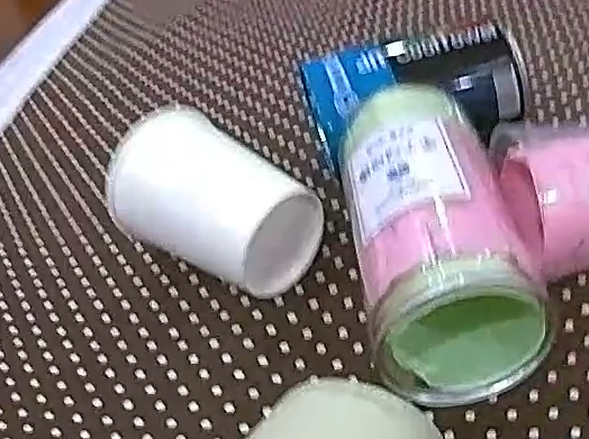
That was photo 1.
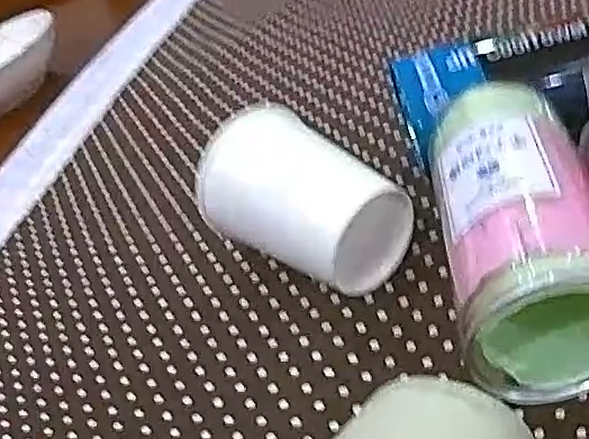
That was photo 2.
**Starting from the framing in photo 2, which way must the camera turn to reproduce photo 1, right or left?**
Right

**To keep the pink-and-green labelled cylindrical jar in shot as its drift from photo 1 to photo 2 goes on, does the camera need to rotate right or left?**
Right

